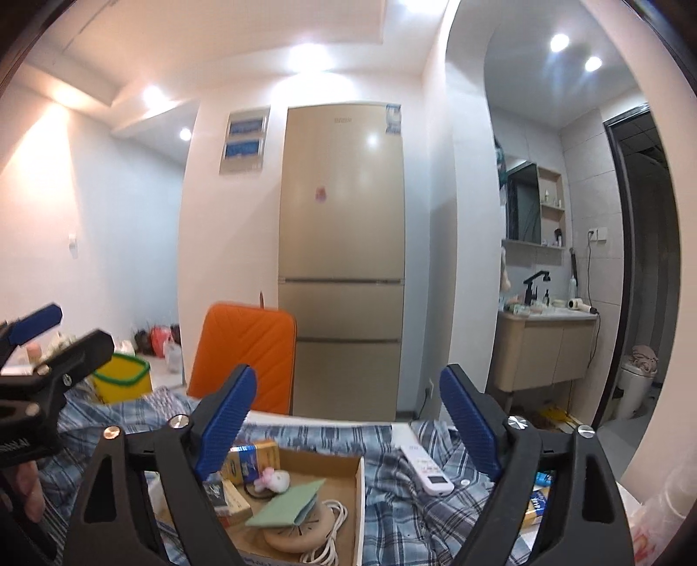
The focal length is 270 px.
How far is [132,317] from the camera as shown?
234.5 cm

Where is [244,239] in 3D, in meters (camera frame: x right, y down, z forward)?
(-0.657, -0.344, 1.576)

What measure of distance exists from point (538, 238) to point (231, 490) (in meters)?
1.967

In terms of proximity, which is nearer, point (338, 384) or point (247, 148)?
point (338, 384)

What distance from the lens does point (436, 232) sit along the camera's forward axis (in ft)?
4.689

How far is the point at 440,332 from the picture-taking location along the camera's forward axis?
1.323 meters

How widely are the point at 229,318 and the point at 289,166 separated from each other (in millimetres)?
696

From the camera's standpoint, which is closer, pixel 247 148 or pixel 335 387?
pixel 335 387

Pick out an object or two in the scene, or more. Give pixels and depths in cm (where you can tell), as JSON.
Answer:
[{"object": "white remote", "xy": [425, 464], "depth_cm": 31.2}, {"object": "round tan cushion", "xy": [292, 536]}, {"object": "white cable", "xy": [331, 549]}, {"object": "cardboard box", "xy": [360, 492], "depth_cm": 25.6}, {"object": "yellow bin", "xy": [122, 377]}, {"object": "small pink-and-white plush toy", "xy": [275, 480], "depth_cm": 26.9}]

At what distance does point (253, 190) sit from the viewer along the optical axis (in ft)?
5.062

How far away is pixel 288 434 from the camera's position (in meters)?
0.416

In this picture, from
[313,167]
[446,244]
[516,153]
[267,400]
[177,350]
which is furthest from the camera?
[177,350]

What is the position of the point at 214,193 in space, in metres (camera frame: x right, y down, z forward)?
(-0.905, -0.679, 1.550)

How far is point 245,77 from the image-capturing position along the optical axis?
1414mm

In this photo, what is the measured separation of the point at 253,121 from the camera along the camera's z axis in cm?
148.8

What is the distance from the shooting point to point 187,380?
1741 millimetres

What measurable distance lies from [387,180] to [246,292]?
1093mm

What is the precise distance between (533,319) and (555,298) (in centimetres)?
71.6
